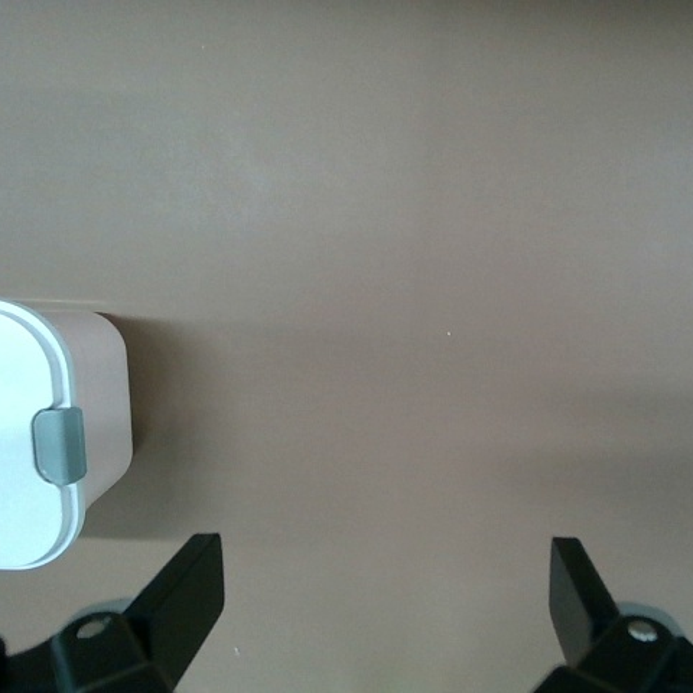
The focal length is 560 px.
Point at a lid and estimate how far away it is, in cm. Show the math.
Pixel: (23, 422)
Edge pixels: (24, 308), (24, 568)
Apparent span = 568 − 308 = 260 px
Real span ≈ 22.2 cm
Distance from the camera = focal length × real span ÷ apparent span = 560 × 22.2 ÷ 260 = 47.8 cm
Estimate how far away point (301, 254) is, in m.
0.585
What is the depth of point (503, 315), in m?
0.592
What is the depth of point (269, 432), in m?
0.616
